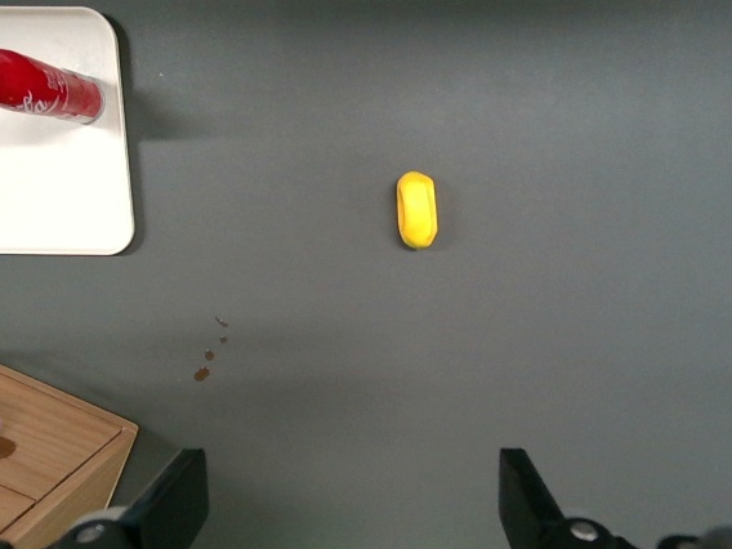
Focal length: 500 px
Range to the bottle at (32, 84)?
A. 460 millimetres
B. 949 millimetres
A

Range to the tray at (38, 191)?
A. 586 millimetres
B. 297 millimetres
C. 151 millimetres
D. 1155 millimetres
A

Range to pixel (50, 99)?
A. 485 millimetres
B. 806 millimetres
A

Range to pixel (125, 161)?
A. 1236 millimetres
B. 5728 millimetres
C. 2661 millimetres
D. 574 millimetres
D

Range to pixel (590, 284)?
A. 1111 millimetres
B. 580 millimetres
B

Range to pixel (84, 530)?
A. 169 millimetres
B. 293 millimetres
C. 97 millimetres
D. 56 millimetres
C

